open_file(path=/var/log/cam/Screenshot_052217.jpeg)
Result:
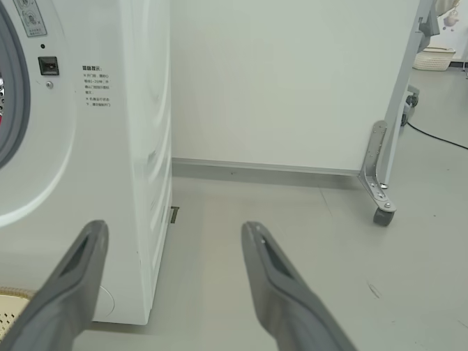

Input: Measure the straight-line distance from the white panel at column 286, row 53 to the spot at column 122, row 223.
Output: about 64.1 centimeters
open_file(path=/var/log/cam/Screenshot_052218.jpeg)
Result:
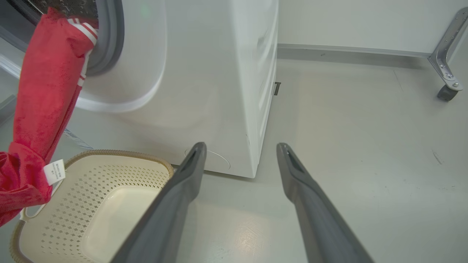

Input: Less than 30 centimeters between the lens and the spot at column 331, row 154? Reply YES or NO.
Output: NO
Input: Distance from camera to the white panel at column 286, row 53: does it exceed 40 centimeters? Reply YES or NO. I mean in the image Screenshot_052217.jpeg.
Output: YES
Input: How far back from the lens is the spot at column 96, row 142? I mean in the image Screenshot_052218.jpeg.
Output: about 47.8 centimeters
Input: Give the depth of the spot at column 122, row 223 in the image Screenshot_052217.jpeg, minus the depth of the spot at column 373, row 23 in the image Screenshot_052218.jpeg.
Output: -13.2 centimeters
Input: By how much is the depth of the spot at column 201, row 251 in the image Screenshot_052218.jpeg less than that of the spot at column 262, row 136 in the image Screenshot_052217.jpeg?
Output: 65.0 centimeters
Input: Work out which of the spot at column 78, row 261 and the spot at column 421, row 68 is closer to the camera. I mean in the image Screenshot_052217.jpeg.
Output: the spot at column 78, row 261
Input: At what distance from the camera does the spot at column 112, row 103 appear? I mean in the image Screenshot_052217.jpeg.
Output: about 36.3 centimeters
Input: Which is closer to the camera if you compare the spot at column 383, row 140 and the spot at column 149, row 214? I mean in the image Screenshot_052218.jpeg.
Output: the spot at column 149, row 214
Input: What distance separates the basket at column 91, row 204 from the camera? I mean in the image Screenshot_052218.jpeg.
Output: about 42.0 centimeters
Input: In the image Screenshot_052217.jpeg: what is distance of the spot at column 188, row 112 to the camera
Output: about 95.8 centimeters
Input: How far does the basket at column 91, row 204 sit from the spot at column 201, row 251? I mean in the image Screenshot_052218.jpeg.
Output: about 29.1 centimeters
